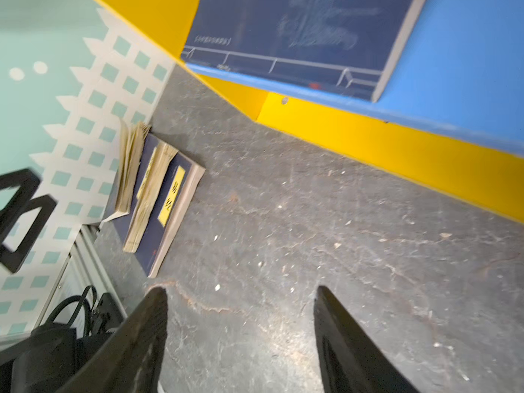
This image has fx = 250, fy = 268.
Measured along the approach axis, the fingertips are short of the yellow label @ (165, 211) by 27.6 cm.
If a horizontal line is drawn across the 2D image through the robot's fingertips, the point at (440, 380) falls below it.
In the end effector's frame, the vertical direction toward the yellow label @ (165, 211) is down.
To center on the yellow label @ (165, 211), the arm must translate left.
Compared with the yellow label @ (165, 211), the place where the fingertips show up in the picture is lower.
